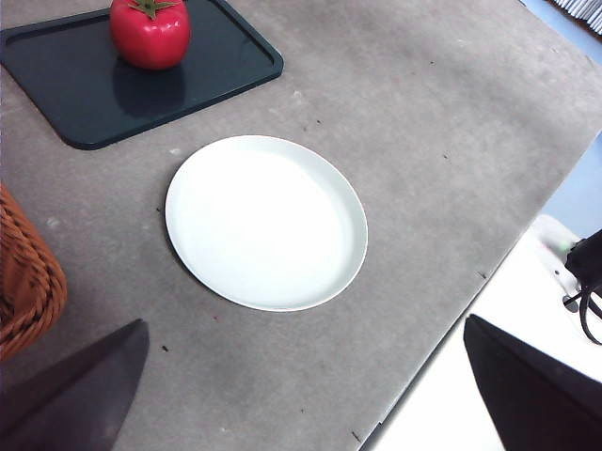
If the gripper were to line up with the plate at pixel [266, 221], would it shift left or right? Reply in plain English. Going by the photo, left.
If the gripper were to line up with the brown wicker basket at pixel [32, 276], would it shift left or right? Reply in plain English. Going by the photo, left.
If the gripper were to line up with the tray at pixel [99, 101], would it shift left or right? Reply in plain English. Going by the photo, left.
If the gripper were to line up with the tomato, would it shift left or right? Reply in plain English. Going by the photo, left.
According to the camera on the gripper, do we move up or down to point at the tomato? Reply in plain English. Go up to aim at the tomato.
What is the depth gap between the gripper fingertips and the plate, along the approach direction only? Report lengths in millimetres. Reply in plain English. About 275 millimeters.
State the up/down offset of the tray at pixel [99, 101] from the gripper's pointing line in the gripper frame. Report lengths in millimetres. Reply in plain English. That's 39 millimeters up, gripper frame.
